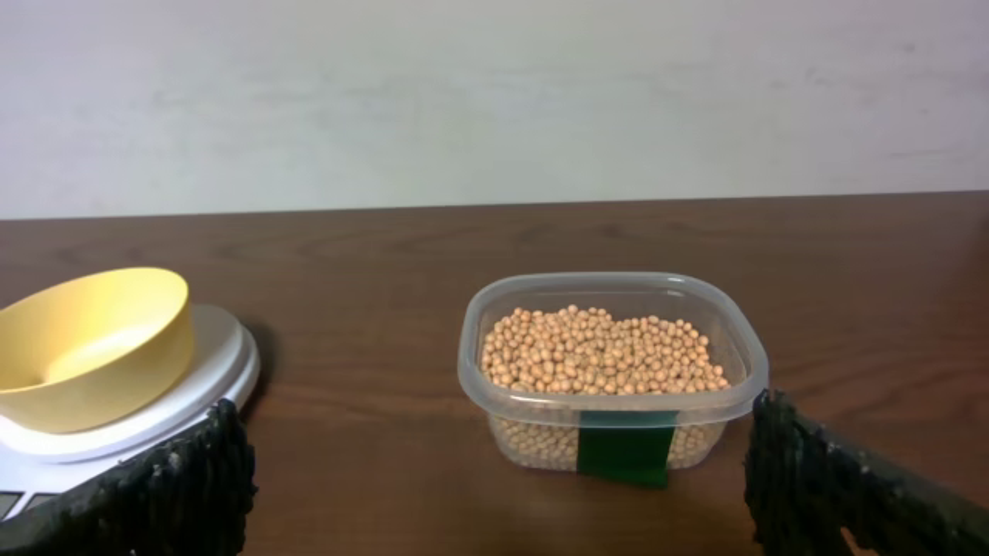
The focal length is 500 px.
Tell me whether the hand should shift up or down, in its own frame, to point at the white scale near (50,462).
To aim directly at the white scale near (50,462), the end effector must shift, in its own frame, down.
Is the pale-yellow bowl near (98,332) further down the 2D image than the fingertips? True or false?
False.
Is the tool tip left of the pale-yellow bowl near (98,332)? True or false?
False.
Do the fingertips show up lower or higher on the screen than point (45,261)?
In the image, the fingertips appear lower than point (45,261).
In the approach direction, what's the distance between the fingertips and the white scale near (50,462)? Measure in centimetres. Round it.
13 centimetres forward.
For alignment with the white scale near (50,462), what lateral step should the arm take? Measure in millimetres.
Just about 243 millimetres left.
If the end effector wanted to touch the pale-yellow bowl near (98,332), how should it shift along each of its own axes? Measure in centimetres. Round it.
It's 27 centimetres left, 10 centimetres down and 21 centimetres forward.
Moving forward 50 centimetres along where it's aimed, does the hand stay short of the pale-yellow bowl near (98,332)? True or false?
False.
